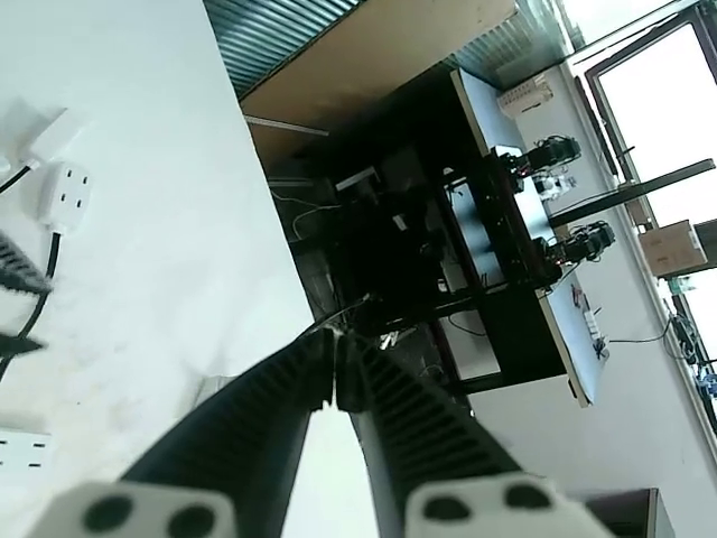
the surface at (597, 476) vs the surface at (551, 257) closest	surface at (551, 257)
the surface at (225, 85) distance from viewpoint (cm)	71.5
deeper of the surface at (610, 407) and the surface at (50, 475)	surface at (610, 407)
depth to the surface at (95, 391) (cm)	40.1
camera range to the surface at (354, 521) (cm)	57.2
